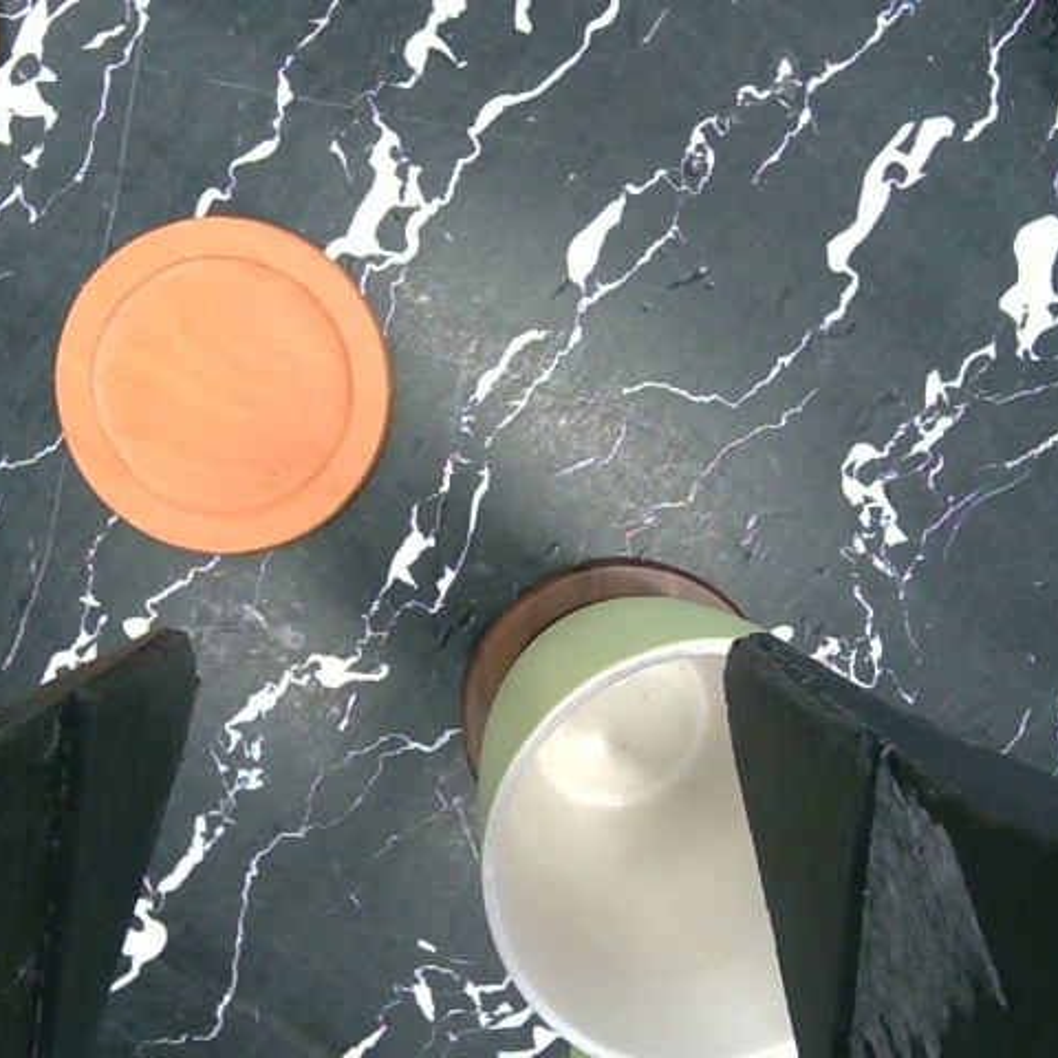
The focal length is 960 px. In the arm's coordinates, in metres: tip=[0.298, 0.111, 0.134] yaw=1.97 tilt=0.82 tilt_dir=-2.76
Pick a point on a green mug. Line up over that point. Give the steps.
Green mug: pixel (622, 882)
Spot straight below the gripper: (461, 579)
Gap right in the image ≈ 0.039 m
Gap up in the image ≈ -0.072 m
Image right, in the arm's axes = (cos(yaw), sin(yaw)) = (cos(1.97), sin(1.97)) = (-0.389, 0.921)
Image up, in the arm's axes = (-sin(yaw), cos(yaw)) = (-0.921, -0.389)
Move = gap right · image right + gap up · image up = 0.039 · (-0.389, 0.921) + (-0.072) · (-0.921, -0.389) = (0.051, 0.064) m
Goal = tip + move = (0.298, 0.111) + (0.051, 0.064) = (0.349, 0.175) m
Length of the move = √(0.051² + 0.064²) = 0.082 m
Already lined up (within 0.02 m)? 0.082 ≥ 0.02, so no
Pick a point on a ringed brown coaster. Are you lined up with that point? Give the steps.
Ringed brown coaster: pixel (219, 364)
Spot straight below the gripper: (461, 579)
Gap right in the image ≈ -0.064 m
Gap up in the image ≈ 0.059 m
Image right, in the arm's axes = (cos(yaw), sin(yaw)) = (cos(1.97), sin(1.97)) = (-0.389, 0.921)
Image up, in the arm's axes = (-sin(yaw), cos(yaw)) = (-0.921, -0.389)
Move = gap right · image right + gap up · image up = -0.064 · (-0.389, 0.921) + 0.059 · (-0.921, -0.389) = (-0.029, -0.082) m
Goal = tip + move = (0.298, 0.111) + (-0.029, -0.082) = (0.269, 0.029) m
Length of the move = √((-0.029)² + (-0.082)²) = 0.087 m
Lined up (within 0.02 m)? 0.087 ≥ 0.02, so no
